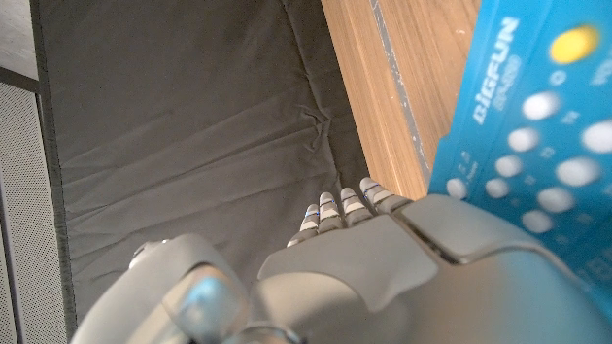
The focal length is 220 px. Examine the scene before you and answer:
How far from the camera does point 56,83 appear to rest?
0.648 m

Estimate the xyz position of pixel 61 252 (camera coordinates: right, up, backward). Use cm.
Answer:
(-66.4, -20.1, -56.4)

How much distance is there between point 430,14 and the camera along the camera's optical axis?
176 mm

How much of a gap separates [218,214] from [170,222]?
0.131m

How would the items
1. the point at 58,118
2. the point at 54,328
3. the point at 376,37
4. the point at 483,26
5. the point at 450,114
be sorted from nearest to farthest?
the point at 483,26 < the point at 450,114 < the point at 376,37 < the point at 54,328 < the point at 58,118

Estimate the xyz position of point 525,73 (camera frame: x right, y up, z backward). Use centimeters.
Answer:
(6.4, 2.7, -6.6)

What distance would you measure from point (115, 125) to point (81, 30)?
1.069ft

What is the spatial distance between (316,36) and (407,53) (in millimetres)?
397

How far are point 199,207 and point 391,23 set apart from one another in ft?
1.714

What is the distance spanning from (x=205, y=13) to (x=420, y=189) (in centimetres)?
69.2

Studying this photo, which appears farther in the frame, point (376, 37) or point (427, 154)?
point (376, 37)

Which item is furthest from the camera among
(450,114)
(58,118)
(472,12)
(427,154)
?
(58,118)

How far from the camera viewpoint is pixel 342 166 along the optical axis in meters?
0.512

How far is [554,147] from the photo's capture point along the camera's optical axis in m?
0.064

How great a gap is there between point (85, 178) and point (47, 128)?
0.671ft

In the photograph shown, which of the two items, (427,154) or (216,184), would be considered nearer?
(427,154)

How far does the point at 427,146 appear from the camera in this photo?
0.229 metres

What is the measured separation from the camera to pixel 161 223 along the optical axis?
0.544 meters

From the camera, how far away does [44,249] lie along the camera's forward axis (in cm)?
56.0

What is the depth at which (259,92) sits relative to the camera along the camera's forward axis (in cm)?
55.7

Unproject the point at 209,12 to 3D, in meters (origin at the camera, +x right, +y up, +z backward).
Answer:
(-0.271, 0.409, -0.609)

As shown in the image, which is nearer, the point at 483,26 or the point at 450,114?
the point at 483,26

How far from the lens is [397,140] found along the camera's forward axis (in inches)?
11.89
